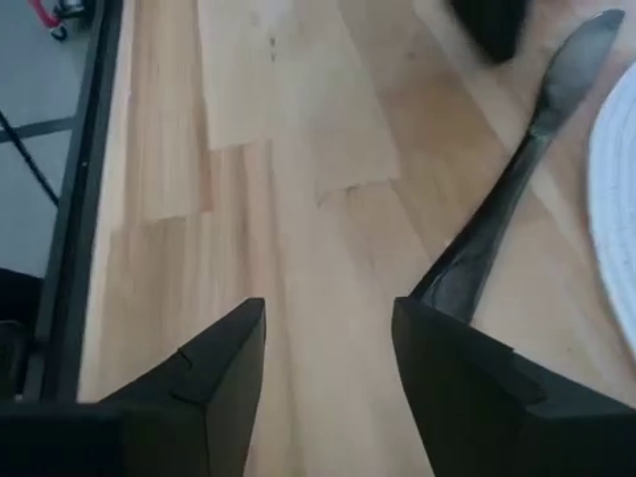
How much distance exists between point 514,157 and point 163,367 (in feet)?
0.575

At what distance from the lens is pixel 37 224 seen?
1226 millimetres

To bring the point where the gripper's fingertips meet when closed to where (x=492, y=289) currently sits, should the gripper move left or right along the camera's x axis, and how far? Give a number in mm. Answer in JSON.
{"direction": "right", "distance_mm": 59}

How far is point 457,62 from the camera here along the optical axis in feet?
0.754

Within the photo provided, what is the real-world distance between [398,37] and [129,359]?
0.712 feet

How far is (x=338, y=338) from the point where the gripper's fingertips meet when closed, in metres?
0.044

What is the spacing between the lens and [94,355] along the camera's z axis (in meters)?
0.151

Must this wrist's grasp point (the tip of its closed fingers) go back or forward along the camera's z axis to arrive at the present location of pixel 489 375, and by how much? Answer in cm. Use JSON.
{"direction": "back", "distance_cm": 4.3}

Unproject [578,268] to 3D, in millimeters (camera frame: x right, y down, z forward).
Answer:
(93, 11, 160)

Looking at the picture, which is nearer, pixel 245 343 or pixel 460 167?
pixel 245 343

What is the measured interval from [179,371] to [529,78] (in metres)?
0.223

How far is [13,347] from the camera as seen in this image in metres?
0.134

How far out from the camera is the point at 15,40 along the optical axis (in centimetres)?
177.9

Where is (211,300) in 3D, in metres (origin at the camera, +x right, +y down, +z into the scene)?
(-0.041, 0.023, 0.161)

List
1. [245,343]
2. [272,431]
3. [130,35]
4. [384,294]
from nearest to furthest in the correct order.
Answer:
1. [245,343]
2. [272,431]
3. [384,294]
4. [130,35]

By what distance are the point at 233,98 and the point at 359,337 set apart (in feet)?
0.478

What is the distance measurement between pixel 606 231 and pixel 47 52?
2.123 m

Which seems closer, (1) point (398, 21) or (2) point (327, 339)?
(2) point (327, 339)

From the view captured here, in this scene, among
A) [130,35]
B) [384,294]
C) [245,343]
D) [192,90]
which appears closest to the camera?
[245,343]

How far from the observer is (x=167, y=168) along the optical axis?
0.201 metres

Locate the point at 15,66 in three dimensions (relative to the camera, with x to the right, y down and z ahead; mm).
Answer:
(-1243, -705, 1664)

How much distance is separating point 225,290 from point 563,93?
0.600ft

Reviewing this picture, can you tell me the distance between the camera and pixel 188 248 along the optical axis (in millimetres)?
175

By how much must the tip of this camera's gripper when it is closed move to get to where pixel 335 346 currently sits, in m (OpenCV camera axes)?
(0.003, 0.018, 0.039)

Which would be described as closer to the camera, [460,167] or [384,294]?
[384,294]

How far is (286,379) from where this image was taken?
143mm

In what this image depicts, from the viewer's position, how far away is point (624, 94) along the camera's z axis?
0.205 meters
